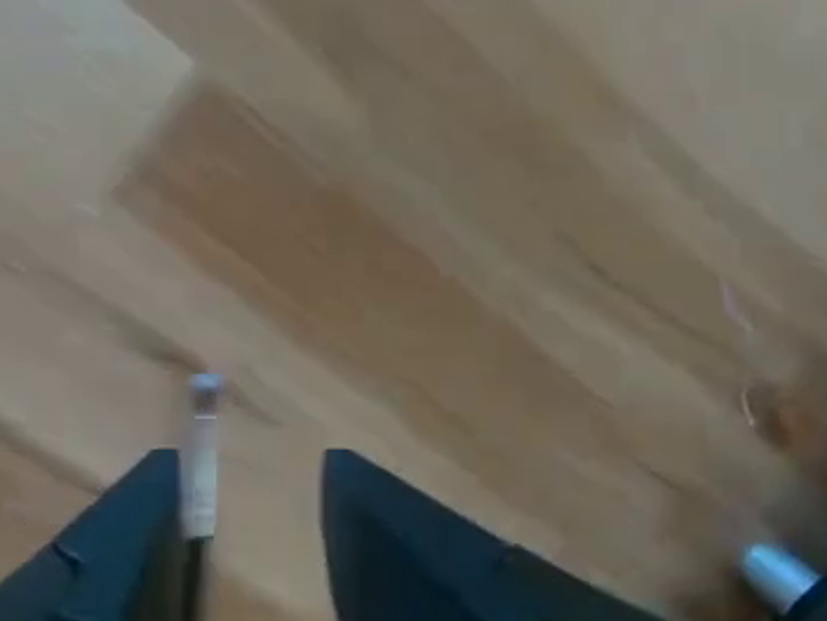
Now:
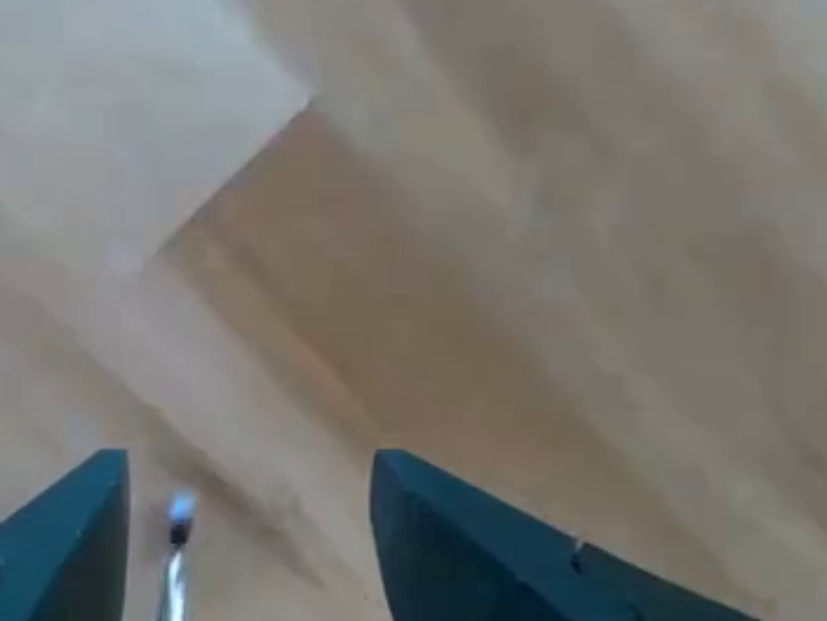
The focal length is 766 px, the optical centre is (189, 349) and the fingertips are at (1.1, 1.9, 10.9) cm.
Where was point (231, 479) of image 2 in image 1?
[196, 356]
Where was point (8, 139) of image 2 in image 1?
out of view
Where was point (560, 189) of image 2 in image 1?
[382, 106]
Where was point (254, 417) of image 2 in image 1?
[203, 308]
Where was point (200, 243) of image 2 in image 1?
[139, 186]
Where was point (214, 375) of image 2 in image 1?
[168, 282]
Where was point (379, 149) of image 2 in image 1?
[250, 96]
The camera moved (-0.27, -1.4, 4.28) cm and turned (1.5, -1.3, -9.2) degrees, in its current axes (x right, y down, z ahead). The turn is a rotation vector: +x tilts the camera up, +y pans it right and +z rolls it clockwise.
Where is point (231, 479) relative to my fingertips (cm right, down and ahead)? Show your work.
Same point in image 1: (196, 356)
Lens distortion: small
Corrected for the turn = (196, 356) rotated by (-1.5, 1.3, 9.2) degrees = (211, 378)
Disparity in y = 378 - 479 = -101 px
Pixels from centre = 378 - 349 = 29 px
Depth = (focal length * move down - pixels from centre * move ahead) / disparity = (766 * (-1.4) - 29 * 4.28) / (-101) = (-1072.4 - 124.12) / (-101) = -1196.52 / (-101) = 11.8 cm
Right of the camera = (x - centre x) * depth / focal length = (231 - 189) * 11.8 / 766 = 0.6 cm
Down from the camera = (y - centre y) * depth / focal length = (479 - 349) * 11.8 / 766 = 2.0 cm
Offset = (right, down, depth) - fingertips = (0.6, 2.0, 11.8) - (1.1, 1.9, 10.9) = (-0.5, 0.1, 0.9) cm
Is that point where the fingertips would close? maybe
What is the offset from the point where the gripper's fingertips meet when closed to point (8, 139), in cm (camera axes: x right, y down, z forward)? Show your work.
Same point in image 1: out of view, so can't triangulate
Estimated depth: about 11.0 cm
Right of the camera = (x - centre x) * depth / focal length = (8 - 189) * 11.0 / 766 = -2.6 cm
Down from the camera = (y - centre y) * depth / focal length = (139 - 349) * 11.0 / 766 = -3.0 cm
Offset = (right, down, depth) - fingertips = (-2.6, -3.0, 11.0) - (1.1, 1.9, 10.9) = (-3.7, -4.9, 0.1) cm
Is that point where the fingertips would close? no
